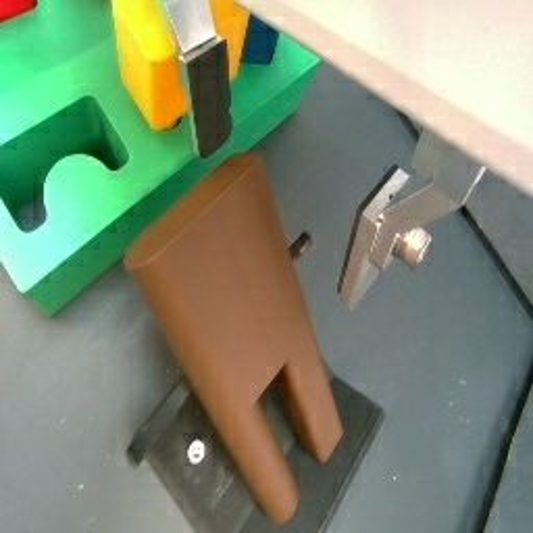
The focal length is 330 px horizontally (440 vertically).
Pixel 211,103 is 0.098 m above the work surface.
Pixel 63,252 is 0.049 m above the work surface.
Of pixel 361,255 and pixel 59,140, pixel 59,140 is lower.
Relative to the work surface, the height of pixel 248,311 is 0.091 m.
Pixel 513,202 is 0.033 m above the work surface.
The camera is 0.226 m above the work surface.
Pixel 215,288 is 0.100 m above the work surface.
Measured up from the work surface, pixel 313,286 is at 0.000 m.
